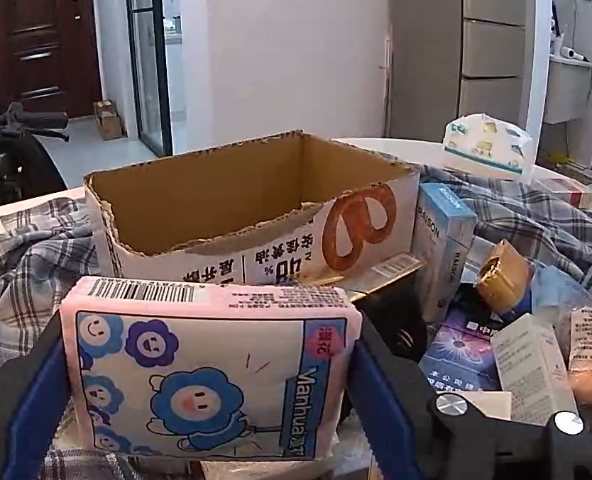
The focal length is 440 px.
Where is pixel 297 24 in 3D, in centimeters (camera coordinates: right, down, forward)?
(3.5, -87.0, 162.8)

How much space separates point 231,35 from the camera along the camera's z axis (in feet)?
4.95

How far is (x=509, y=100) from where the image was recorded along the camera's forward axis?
6.153 ft

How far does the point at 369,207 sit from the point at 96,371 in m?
0.22

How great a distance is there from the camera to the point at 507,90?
72.46 inches

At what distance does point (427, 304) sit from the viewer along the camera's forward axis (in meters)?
0.31

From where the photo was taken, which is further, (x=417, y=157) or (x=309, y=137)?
(x=417, y=157)

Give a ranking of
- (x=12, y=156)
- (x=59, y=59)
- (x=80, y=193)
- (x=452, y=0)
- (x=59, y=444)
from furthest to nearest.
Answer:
(x=59, y=59), (x=452, y=0), (x=12, y=156), (x=80, y=193), (x=59, y=444)

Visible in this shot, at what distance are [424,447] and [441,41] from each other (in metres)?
1.92

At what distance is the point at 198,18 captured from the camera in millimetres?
1490

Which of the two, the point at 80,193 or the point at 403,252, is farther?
the point at 80,193

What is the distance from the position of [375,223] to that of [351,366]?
0.20m

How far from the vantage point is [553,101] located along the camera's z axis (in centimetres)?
238.7

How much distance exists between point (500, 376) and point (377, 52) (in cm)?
196.2

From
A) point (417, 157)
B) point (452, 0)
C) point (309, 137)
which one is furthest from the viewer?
point (452, 0)

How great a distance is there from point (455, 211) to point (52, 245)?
31.2 centimetres

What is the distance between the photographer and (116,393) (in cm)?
9.6

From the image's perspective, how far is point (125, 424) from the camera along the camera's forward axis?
3.91 inches

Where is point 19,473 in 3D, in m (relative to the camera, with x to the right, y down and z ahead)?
(-0.048, 0.045, 0.060)

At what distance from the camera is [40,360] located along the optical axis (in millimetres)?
83

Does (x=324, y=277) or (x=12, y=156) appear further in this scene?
(x=12, y=156)

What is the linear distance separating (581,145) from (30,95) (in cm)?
474.6

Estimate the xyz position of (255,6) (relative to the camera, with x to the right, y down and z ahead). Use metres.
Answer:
(-0.128, -0.892, 1.504)
